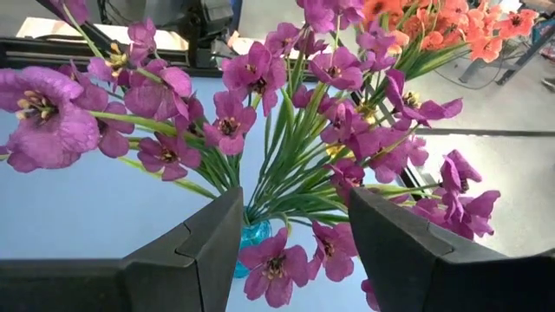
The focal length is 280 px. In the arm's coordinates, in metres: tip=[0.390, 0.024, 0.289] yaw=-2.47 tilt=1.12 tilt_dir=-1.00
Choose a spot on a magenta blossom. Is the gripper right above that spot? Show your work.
Magenta blossom: pixel (276, 263)
Where the gripper would land: (287, 232)
Gap right in the image ~ -0.002 m
Gap up in the image ~ -0.009 m
Image right, in the arm's axes = (cos(yaw), sin(yaw)) = (cos(-2.47), sin(-2.47)) = (-0.783, -0.622)
Image up, in the arm's axes = (-sin(yaw), cos(yaw)) = (0.622, -0.783)
Move = gap right * image right + gap up * image up = -0.002 * (-0.783, -0.622) + (-0.009) * (0.622, -0.783) = (-0.004, 0.008) m
New position = tip + move = (0.390, 0.024) + (-0.004, 0.008) = (0.386, 0.032) m
Distance to move = sqrt((-0.004)**2 + 0.008**2) = 0.009 m
Lined up (within 0.02 m)? 0.009 < 0.02, so yes
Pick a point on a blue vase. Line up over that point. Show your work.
Blue vase: pixel (255, 233)
Where the gripper would land: (287, 232)
Gap right in the image ~ 0.007 m (measured parallel to the ground, though from here the point appears left of the landing spot)
Gap up in the image ~ 0.088 m
Image right, in the arm's axes = (cos(yaw), sin(yaw)) = (cos(-2.47), sin(-2.47)) = (-0.783, -0.622)
Image up, in the arm's axes = (-sin(yaw), cos(yaw)) = (0.622, -0.783)
Move = gap right * image right + gap up * image up = 0.007 * (-0.783, -0.622) + 0.088 * (0.622, -0.783) = (0.049, -0.073) m
New position = tip + move = (0.390, 0.024) + (0.049, -0.073) = (0.439, -0.049) m
Distance to move = sqrt(0.049**2 + (-0.073)**2) = 0.088 m
Lined up already (within 0.02 m)? 0.088 >= 0.02, so no
